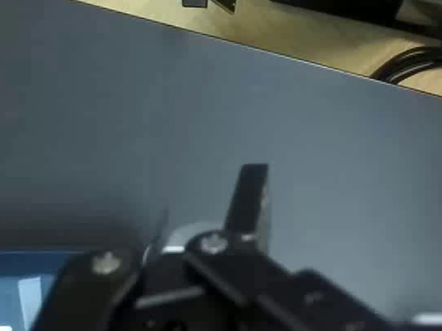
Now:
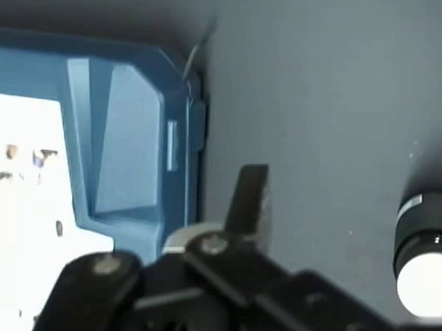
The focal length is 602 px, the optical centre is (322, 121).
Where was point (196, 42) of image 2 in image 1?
[149, 241]
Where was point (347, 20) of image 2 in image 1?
[293, 201]
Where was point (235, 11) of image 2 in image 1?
[185, 205]
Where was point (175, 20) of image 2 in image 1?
[126, 221]
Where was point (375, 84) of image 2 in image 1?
[328, 260]
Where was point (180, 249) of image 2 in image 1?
on the gripper
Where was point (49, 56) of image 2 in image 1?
out of view
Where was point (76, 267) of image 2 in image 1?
on the gripper
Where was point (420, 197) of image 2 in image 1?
out of view
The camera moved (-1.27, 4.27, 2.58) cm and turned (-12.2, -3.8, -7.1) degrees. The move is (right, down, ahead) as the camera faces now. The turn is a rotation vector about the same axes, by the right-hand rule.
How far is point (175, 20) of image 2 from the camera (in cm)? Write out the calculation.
In image 1: (126, 221)
Lens distortion: small
Without the rotation = (126, 221) rotated by (12.2, 3.8, 7.1) degrees = (168, 70)
Parallax in y = 70 - 20 = 50 px
Pixels from centre = 70 - 121 = -51 px
Depth = (focal length * move down - pixels from centre * move ahead) / parallax = (602 * 4.27 - (-51) * 2.58) / 50 = (2570.54 - (-131.58)) / 50 = 2702.12 / 50 = 54.0 cm
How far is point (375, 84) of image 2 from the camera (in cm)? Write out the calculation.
In image 1: (328, 260)
Lens distortion: small
Without the rotation = (328, 260) rotated by (12.2, 3.8, 7.1) degrees = (358, 132)
Parallax in y = 132 - 84 = 48 px
Pixels from centre = 132 - 121 = 11 px
Depth = (focal length * move down - pixels from centre * move ahead) / parallax = (602 * 4.27 - 11 * 2.58) / 48 = (2570.54 - 28.38) / 48 = 2542.16 / 48 = 53.0 cm
